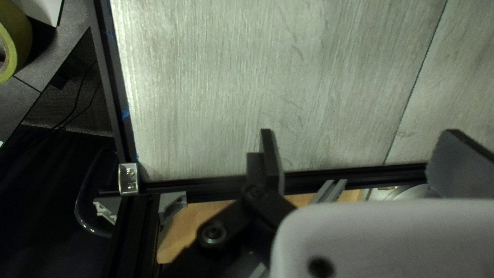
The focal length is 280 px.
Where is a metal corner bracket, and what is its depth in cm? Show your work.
Pixel: (128, 179)
Edge pixels: (127, 163), (129, 195)
Apparent size = √((129 - 127)² + (195 - 163)²) = 32 px
Actual size ≈ 3.5 cm
Distance from the camera = focal length · actual size / apparent size = 280 · 3.5 / 32 = 30.6 cm
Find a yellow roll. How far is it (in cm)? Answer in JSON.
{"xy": [18, 38], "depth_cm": 31.3}
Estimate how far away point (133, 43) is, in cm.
24.0
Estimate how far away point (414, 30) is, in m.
0.277
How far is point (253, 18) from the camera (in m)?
0.246
